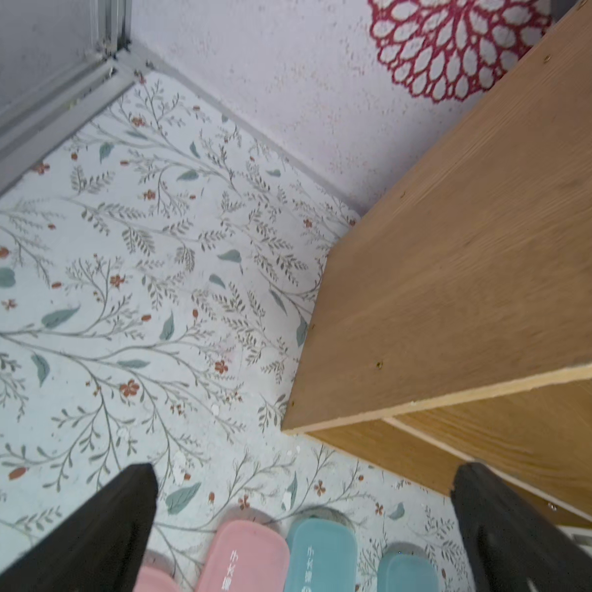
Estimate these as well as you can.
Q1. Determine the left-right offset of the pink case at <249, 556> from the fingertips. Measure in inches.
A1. Left 2.2 inches.

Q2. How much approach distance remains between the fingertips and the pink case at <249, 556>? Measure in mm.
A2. 101 millimetres.

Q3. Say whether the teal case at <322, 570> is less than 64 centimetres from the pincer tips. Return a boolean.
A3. True

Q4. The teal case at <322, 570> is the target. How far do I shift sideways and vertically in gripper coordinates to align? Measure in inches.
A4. Right 0.3 inches; down 10.9 inches.

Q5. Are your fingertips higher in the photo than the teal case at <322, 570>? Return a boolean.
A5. True.

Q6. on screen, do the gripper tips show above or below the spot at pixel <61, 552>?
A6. Above.

